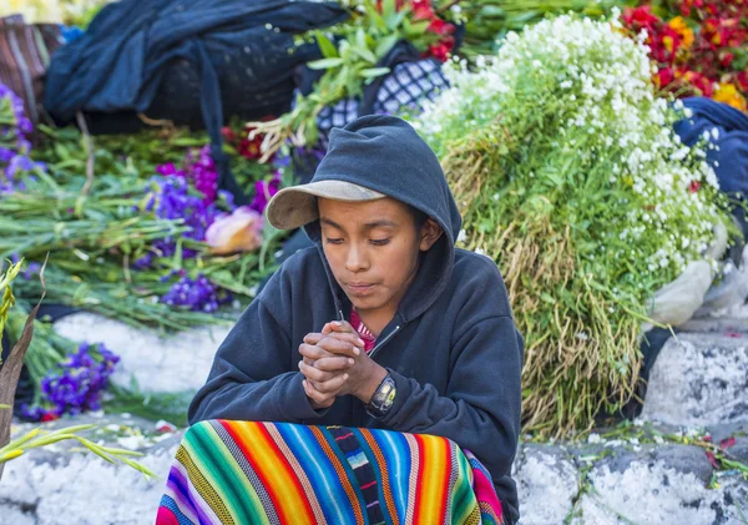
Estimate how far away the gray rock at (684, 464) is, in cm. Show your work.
Endpoints: (656, 448), (712, 475)
Actual size: about 18.7 cm
Size in pixels = sqrt((712 - 656)^2 + (475 - 448)^2) = 62 px
Focal length: about 930 px
Distance = focal length * actual size / size in pixels = 930 * 18.7 / 62 = 280.5 cm
